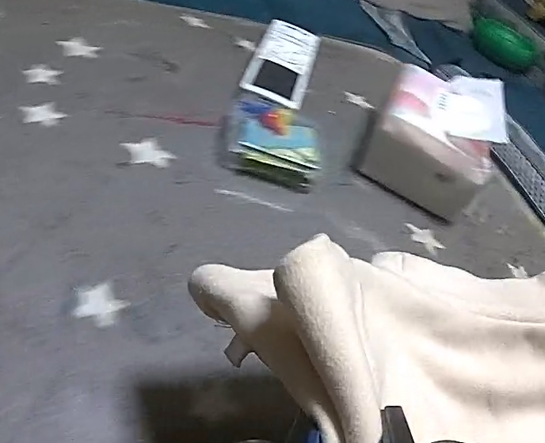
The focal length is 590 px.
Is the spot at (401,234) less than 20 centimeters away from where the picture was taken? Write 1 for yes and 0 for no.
0
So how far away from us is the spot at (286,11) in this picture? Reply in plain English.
From the lens, the spot at (286,11) is about 157.6 centimeters away.
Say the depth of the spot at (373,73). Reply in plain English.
The spot at (373,73) is at a depth of 57.7 centimeters.
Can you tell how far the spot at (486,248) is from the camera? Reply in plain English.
In this image, the depth of the spot at (486,248) is roughly 42.4 centimeters.
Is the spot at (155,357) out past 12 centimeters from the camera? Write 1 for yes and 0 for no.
1
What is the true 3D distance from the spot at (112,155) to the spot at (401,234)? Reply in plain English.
Straight-line distance, the spot at (112,155) to the spot at (401,234): 19.4 centimeters.
